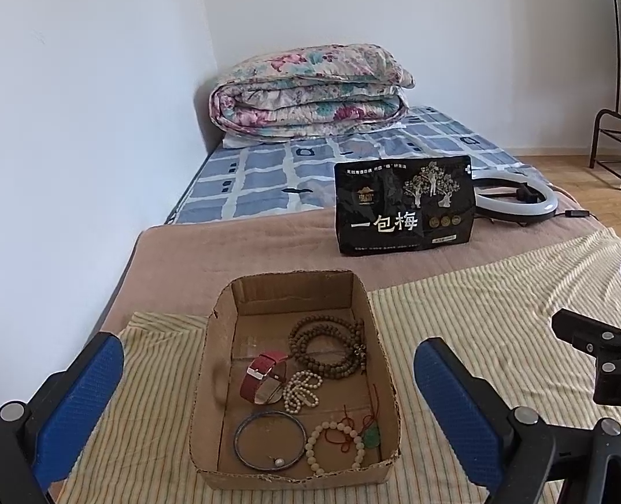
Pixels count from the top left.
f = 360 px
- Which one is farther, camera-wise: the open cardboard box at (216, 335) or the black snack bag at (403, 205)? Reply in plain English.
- the black snack bag
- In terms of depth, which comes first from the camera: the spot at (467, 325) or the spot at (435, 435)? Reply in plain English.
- The spot at (435, 435) is nearer the lens.
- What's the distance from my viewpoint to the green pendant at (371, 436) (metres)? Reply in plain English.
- 0.309 m.
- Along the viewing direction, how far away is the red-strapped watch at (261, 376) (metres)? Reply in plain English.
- It's 0.326 m away.
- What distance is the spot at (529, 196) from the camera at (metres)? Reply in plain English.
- It's 0.670 m away.
